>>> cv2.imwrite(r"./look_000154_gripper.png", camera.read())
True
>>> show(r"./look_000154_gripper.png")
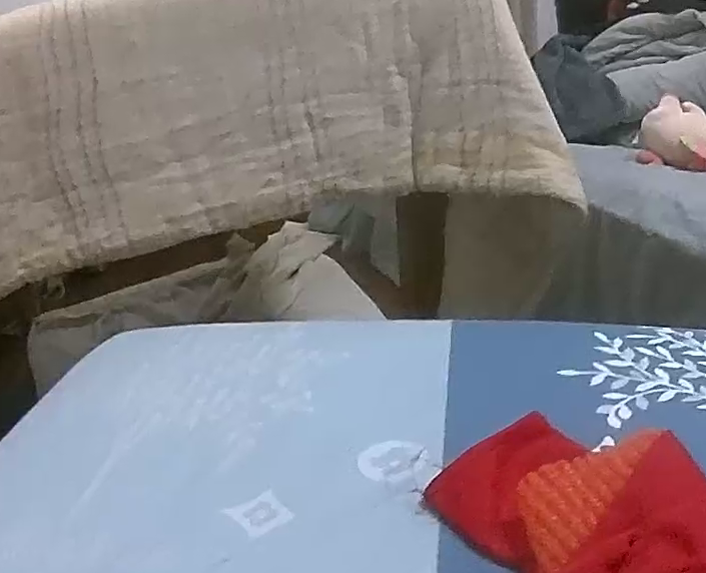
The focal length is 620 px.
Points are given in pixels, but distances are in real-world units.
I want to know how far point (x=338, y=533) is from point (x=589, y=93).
about 160.3 cm
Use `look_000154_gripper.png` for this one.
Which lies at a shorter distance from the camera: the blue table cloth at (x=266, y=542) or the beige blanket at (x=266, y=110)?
the blue table cloth
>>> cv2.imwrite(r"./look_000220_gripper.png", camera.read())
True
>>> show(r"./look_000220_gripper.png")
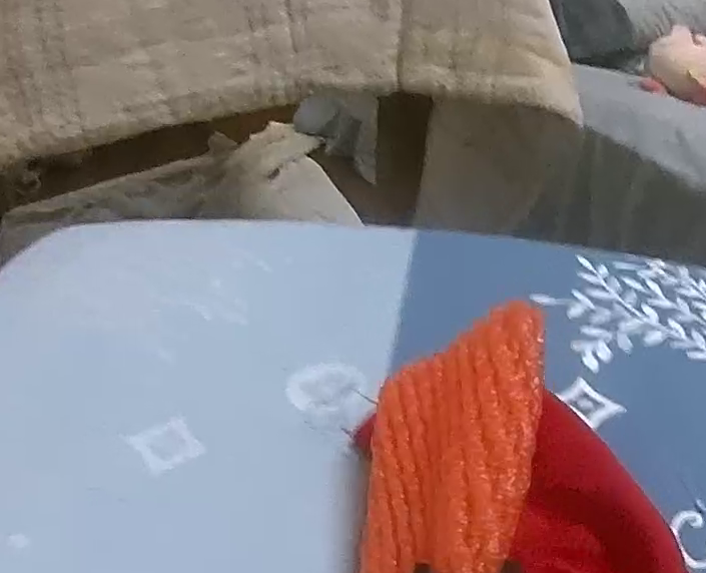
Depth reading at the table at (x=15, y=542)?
about 17.8 cm
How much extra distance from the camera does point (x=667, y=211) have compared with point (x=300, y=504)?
about 57.8 cm
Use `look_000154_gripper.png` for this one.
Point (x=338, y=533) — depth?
about 23.5 cm
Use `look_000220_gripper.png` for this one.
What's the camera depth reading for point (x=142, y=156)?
about 211.6 cm
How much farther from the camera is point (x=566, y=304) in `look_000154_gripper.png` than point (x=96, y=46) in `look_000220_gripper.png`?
60.8 cm
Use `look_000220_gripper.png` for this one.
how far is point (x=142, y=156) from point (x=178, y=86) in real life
about 173.1 cm
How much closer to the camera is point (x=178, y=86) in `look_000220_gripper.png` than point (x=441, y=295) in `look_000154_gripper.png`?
21.7 cm
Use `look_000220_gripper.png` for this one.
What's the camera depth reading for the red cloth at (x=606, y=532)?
about 15.5 cm
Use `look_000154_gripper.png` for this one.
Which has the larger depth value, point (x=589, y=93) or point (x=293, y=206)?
point (x=589, y=93)
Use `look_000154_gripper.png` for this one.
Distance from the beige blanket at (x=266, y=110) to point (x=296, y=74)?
about 4.7 cm
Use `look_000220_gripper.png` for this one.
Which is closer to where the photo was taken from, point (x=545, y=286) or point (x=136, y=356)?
point (x=136, y=356)
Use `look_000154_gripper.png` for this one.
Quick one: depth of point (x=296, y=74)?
about 58.2 cm
